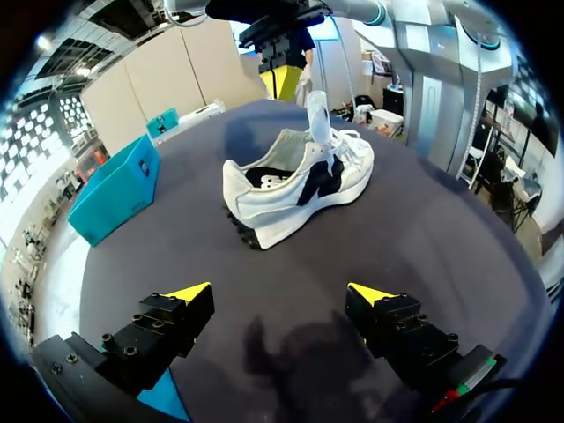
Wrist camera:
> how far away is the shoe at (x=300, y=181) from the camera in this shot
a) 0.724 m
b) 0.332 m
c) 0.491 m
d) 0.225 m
d
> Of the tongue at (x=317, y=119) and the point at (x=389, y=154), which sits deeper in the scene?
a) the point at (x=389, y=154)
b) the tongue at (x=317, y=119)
a
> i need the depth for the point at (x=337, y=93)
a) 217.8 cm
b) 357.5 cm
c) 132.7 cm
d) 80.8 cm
a
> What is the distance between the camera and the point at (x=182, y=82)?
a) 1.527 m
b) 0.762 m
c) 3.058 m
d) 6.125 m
a
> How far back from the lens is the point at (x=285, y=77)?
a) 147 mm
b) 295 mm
a
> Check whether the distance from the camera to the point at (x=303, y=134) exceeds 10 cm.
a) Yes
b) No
a
